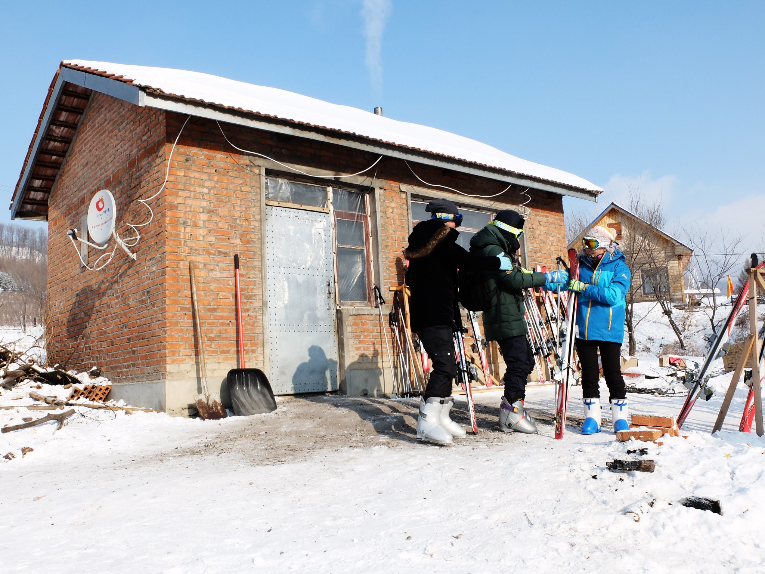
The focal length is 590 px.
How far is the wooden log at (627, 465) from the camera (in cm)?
322.9
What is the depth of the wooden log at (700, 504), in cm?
273.4
